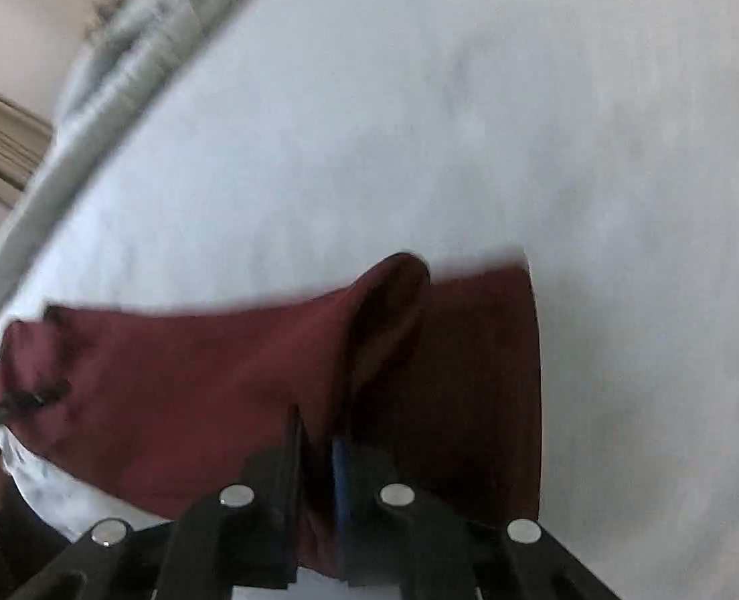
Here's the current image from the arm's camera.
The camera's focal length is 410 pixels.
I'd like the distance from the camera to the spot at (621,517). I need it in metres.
Approximately 0.135 metres

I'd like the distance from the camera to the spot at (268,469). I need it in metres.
Approximately 0.091 metres

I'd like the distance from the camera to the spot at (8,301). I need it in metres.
Approximately 0.800 metres

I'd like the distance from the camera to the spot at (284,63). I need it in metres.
Approximately 0.509 metres

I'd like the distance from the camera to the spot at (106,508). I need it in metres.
Approximately 0.297 metres

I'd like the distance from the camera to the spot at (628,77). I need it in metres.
Approximately 0.216 metres

